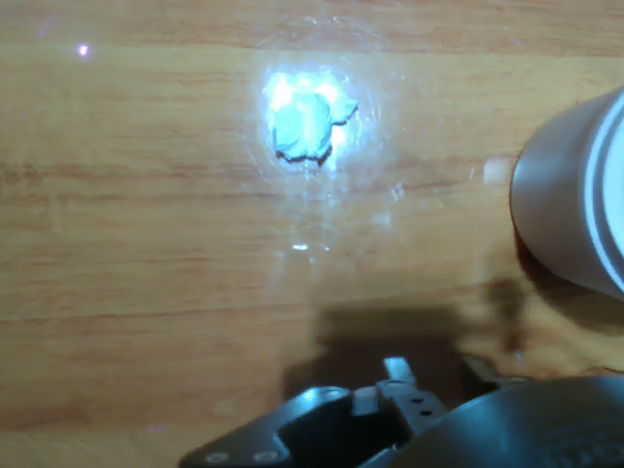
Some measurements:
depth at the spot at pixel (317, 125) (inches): 16
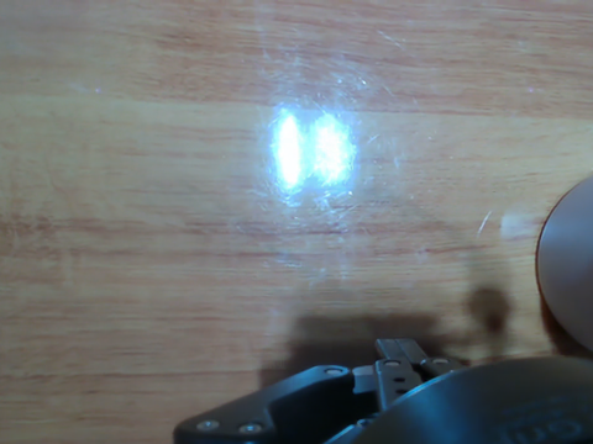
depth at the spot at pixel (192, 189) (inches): 11
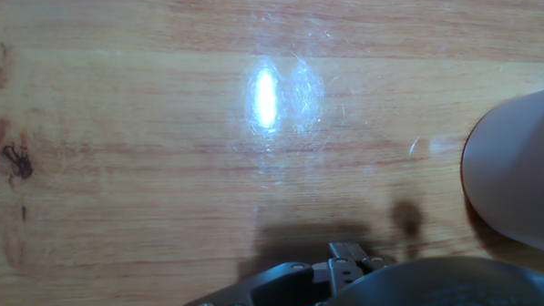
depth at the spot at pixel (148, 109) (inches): 15
